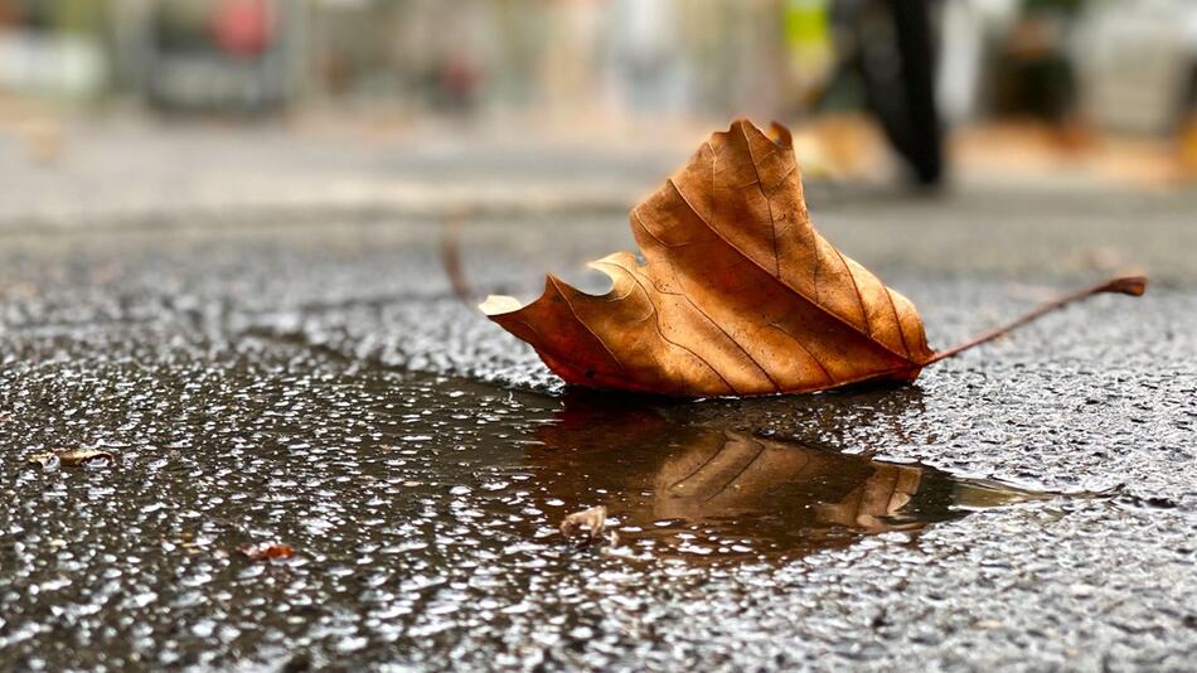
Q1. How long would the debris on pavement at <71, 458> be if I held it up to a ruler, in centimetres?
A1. Approx. 2.0 cm

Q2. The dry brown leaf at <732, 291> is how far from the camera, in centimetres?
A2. Approx. 56.7 cm

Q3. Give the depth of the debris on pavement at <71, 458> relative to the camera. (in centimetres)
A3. Approx. 50.5 cm

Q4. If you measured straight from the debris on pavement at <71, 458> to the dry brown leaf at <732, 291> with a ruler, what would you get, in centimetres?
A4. Approx. 17.1 cm

